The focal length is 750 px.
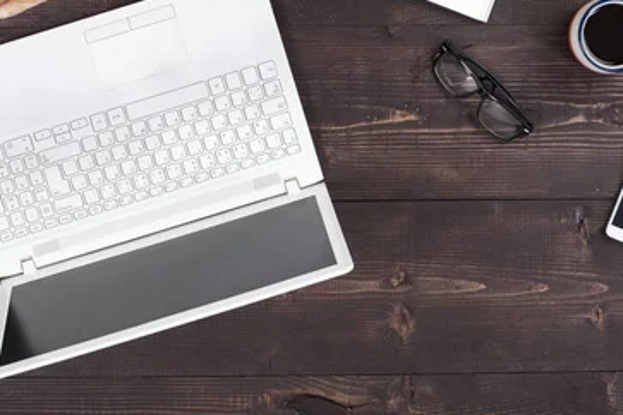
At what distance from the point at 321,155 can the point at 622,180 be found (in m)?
0.43

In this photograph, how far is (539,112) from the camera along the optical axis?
107 cm

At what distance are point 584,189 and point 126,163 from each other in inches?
25.3

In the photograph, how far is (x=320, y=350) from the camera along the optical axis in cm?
110

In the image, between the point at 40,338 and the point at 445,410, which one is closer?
the point at 40,338

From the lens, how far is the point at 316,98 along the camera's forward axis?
1060mm

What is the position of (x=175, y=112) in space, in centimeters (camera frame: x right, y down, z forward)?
(-18, -13, 102)

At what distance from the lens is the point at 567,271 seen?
3.59 ft

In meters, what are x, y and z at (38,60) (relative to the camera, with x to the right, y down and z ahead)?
(-0.37, -0.20, 1.01)

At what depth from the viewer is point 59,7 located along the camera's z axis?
103 centimetres

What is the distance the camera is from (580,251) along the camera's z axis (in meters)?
1.09

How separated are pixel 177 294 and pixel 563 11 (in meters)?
0.66

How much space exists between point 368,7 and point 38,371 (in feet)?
2.29

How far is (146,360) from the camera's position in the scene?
1.09 m

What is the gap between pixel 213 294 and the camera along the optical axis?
929 millimetres

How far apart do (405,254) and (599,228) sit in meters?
0.28

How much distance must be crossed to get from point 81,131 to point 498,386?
69cm

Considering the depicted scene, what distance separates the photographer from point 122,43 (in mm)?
1016

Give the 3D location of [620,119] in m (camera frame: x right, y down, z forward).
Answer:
(0.44, -0.13, 1.07)
